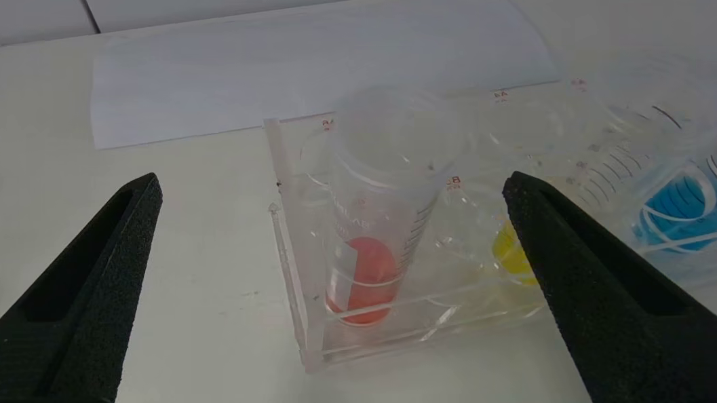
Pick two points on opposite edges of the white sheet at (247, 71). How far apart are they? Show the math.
Real span ≈ 30.8 cm
Edge pixels: (92, 94), (535, 30)
Apparent span = √((535 − 92)² + (94 − 30)²) = 448 px
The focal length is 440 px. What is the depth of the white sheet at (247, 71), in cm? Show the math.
Depth = focal length × real span / apparent span = 440 × 30.8 / 448 = 30.2 cm
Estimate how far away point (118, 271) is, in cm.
9.0
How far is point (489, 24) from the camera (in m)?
0.318
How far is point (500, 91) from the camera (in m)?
0.281
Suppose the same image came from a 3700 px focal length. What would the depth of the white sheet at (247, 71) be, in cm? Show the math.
Depth = focal length × real span / apparent span = 3700 × 30.8 / 448 = 254.4 cm
